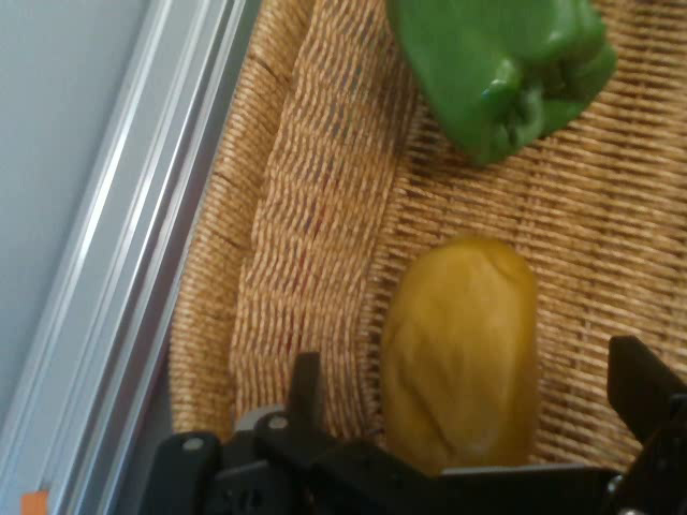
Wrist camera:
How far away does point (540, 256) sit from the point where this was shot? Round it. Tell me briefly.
Maybe 26 cm.

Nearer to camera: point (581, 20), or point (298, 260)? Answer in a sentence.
Point (581, 20) is the nearer one.

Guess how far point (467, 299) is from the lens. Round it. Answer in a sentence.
The camera is 22 cm from point (467, 299).

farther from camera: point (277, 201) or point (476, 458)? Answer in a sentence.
Point (277, 201) is more distant.

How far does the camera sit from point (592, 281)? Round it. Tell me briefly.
25 cm, roughly.

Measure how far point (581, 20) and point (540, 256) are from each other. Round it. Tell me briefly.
Estimated: 9 cm.

